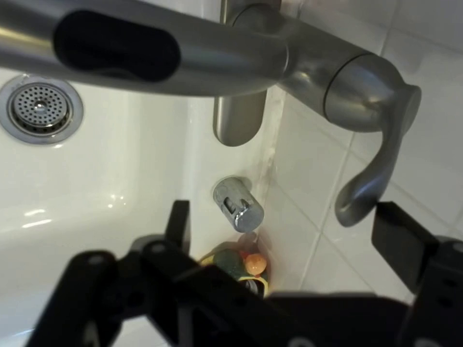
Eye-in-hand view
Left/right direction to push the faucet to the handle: right.
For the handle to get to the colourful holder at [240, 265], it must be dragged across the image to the left.
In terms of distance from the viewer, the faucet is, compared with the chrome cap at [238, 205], closer.
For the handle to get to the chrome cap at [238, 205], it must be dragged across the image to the left.
